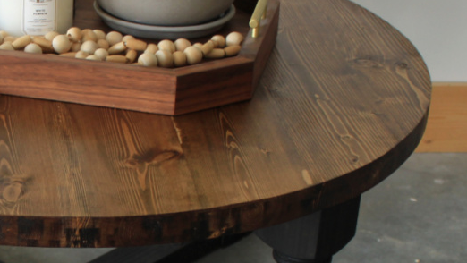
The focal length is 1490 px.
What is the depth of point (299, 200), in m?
1.671
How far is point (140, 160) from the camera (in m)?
1.715
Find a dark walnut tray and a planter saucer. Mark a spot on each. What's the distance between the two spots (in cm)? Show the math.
Dark walnut tray: at (61, 69), depth ≈ 183.4 cm
Planter saucer: at (163, 28), depth ≈ 196.4 cm
Offset in the image plane ≈ 15.0 cm
Depth offset = 196.4 − 183.4 = 13.0 cm
Total distance = √(offset in the image plane² + depth offset²) = √(15.0² + 13.0²) = 19.8 cm
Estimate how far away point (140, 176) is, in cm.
168.2
